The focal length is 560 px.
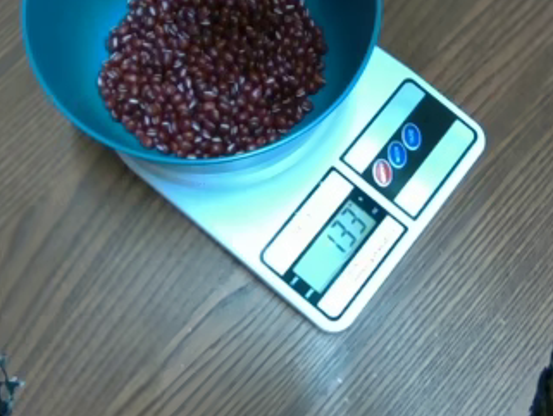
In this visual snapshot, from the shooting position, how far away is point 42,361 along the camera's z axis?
313 millimetres

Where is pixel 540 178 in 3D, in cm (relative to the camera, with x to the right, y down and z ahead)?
(16.0, -1.8, 33.9)

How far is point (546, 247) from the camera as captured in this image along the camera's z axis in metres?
0.328

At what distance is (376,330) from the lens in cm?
31.7

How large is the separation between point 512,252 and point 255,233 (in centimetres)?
15.1

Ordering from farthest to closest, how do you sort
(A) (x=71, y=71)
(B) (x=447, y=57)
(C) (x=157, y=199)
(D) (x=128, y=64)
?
1. (B) (x=447, y=57)
2. (C) (x=157, y=199)
3. (D) (x=128, y=64)
4. (A) (x=71, y=71)

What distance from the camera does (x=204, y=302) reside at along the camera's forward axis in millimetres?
321

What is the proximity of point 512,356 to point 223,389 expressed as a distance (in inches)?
6.35

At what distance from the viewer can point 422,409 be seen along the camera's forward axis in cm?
30.6

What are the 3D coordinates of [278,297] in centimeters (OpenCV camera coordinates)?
(0.1, 5.1, 32.1)

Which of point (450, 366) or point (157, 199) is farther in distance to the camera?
point (157, 199)

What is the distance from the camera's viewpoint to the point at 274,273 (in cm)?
30.6

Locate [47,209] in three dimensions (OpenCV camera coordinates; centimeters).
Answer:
(-13.8, 0.1, 33.6)

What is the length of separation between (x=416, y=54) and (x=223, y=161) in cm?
18.6

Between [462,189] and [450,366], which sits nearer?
[450,366]

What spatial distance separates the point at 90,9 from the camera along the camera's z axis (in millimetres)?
300

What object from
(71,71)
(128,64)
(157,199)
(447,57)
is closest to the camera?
(71,71)

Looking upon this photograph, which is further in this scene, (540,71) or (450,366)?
(540,71)

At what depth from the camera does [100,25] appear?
308 millimetres

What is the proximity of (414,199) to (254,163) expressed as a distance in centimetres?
10.3

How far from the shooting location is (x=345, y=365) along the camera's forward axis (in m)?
0.312

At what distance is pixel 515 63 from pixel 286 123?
169 mm

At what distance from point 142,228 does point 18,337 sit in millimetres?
91
